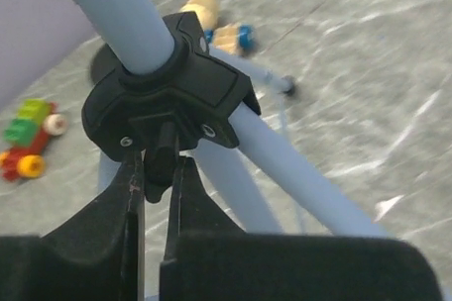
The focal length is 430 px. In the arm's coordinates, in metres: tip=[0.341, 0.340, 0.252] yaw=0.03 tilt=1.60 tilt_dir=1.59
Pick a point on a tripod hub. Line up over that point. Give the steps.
Tripod hub: at (169, 98)
Where the gripper would land: (163, 164)
Offset right in the picture ≈ 0.011 m
Offset up in the picture ≈ 0.010 m
Picture right, in the arm's axes = (cos(yaw), sin(yaw)) = (cos(0.03), sin(0.03)) = (1.000, 0.030)
Picture up, in the arm's axes = (-sin(yaw), cos(yaw)) = (-0.030, 1.000)
Move = offset right × picture right + offset up × picture up = 0.011 × (1.000, 0.030) + 0.010 × (-0.030, 1.000) = (0.011, 0.010) m
Target = tip + move = (0.341, 0.340) + (0.011, 0.010) = (0.352, 0.350) m
Length of the move = √(0.011² + 0.010²) = 0.015 m
Lined up before the move (within 0.02 m)? 0.015 < 0.02, so yes
